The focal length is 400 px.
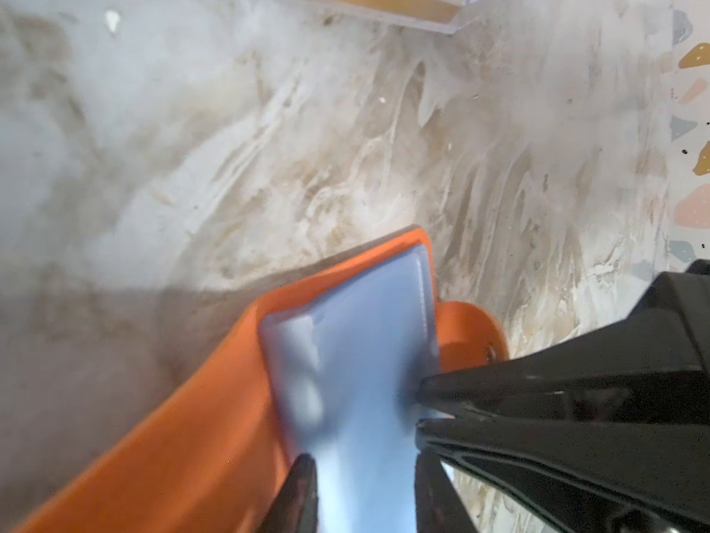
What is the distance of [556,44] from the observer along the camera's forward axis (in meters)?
0.22

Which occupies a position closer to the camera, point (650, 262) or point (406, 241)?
point (406, 241)

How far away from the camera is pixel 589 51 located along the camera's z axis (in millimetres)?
258

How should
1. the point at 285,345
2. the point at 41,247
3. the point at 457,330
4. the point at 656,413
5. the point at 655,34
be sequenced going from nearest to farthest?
1. the point at 41,247
2. the point at 285,345
3. the point at 656,413
4. the point at 457,330
5. the point at 655,34

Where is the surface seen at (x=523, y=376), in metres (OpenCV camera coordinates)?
(0.053, 0.032, 0.124)

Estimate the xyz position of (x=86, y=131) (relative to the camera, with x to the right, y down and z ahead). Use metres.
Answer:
(-0.050, -0.024, 0.076)

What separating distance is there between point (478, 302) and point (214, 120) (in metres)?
0.13

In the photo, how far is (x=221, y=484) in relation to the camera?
9.8cm

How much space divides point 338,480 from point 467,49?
0.15m

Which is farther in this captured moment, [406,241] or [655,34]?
[655,34]

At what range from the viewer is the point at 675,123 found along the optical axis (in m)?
0.53

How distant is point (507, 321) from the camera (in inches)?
8.00

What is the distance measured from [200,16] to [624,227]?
0.39 meters

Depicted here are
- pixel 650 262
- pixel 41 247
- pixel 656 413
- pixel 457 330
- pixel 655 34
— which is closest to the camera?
pixel 41 247

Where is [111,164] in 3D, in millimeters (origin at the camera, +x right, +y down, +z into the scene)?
(-47, -19, 79)

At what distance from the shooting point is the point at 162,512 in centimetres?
8.9

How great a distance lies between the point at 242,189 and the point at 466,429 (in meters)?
0.09

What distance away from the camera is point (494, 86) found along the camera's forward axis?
0.580ft

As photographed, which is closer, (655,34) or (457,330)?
(457,330)

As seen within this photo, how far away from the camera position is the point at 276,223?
0.347 feet

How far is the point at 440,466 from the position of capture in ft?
0.29

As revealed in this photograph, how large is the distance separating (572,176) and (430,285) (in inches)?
6.50

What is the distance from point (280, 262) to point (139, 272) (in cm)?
3.4
